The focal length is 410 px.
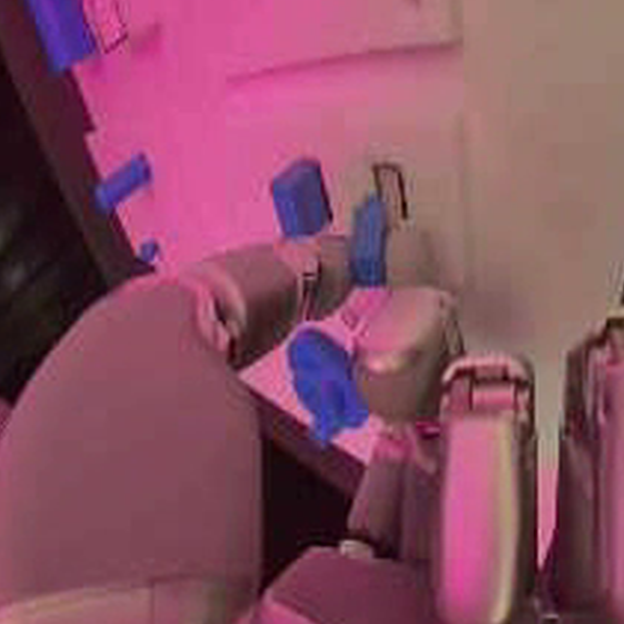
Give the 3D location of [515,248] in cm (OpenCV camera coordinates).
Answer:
(6.3, -1.6, 11.5)

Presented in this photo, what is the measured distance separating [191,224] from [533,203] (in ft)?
0.69

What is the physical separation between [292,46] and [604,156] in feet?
0.33

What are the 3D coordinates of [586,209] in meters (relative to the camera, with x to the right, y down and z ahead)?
(0.075, -0.023, 0.093)

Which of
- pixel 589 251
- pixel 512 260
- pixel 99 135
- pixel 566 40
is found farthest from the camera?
pixel 99 135

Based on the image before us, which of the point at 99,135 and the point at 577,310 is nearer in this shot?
the point at 577,310

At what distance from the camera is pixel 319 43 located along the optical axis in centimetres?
12.0

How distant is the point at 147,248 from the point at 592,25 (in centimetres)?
31.0

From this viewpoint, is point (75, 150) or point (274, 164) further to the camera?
point (75, 150)

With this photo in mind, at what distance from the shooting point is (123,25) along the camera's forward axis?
16.9 centimetres

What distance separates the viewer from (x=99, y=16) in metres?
0.18

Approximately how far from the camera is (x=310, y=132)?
0.15 meters

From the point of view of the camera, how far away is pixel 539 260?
11.1cm

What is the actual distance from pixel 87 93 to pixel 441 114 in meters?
0.30

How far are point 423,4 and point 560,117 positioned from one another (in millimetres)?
43

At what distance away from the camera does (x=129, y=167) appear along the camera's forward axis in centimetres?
23.6

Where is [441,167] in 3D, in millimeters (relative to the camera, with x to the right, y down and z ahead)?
(40, -36, 118)

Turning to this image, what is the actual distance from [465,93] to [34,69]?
0.49 metres

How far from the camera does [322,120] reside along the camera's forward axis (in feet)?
0.46

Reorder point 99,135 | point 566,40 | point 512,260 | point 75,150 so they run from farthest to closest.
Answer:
1. point 75,150
2. point 99,135
3. point 512,260
4. point 566,40

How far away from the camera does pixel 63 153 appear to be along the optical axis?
17.50 inches

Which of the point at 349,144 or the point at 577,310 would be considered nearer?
the point at 577,310

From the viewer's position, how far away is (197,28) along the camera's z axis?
0.518 ft
